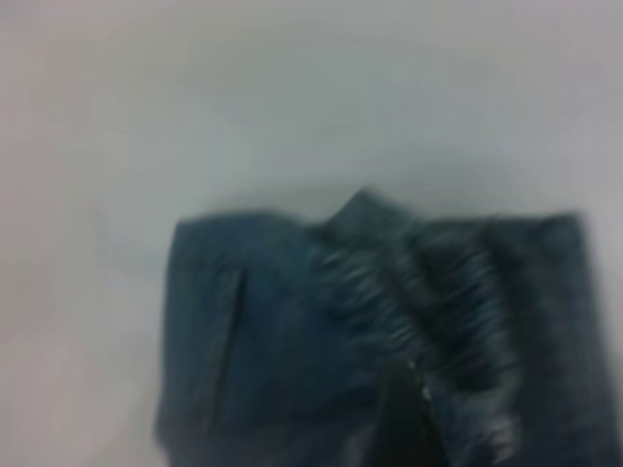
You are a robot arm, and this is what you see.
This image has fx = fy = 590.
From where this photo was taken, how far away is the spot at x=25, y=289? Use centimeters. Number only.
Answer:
58.2
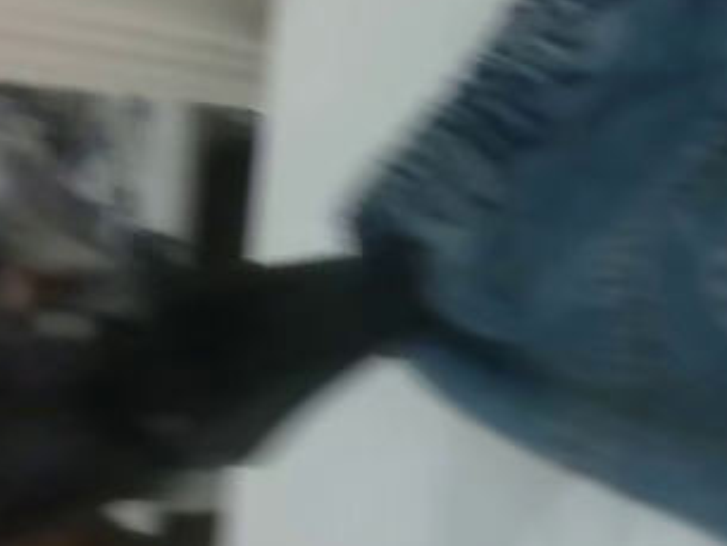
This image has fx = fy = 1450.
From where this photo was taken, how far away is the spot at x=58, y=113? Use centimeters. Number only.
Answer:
219.0
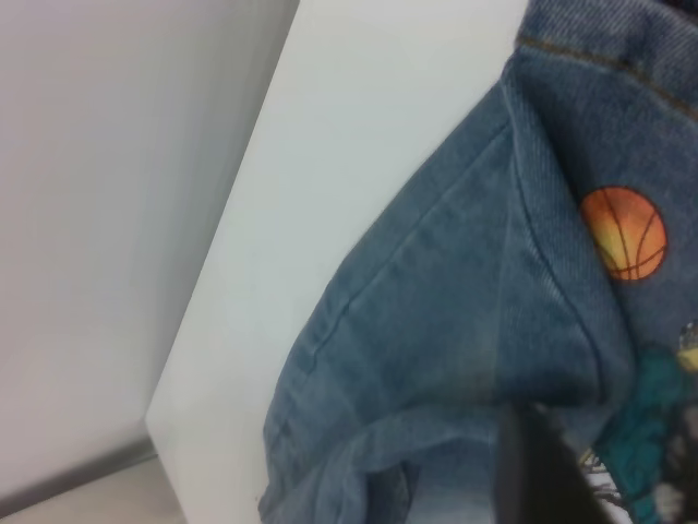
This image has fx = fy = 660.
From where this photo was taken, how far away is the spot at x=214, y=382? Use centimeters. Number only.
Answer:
57.5
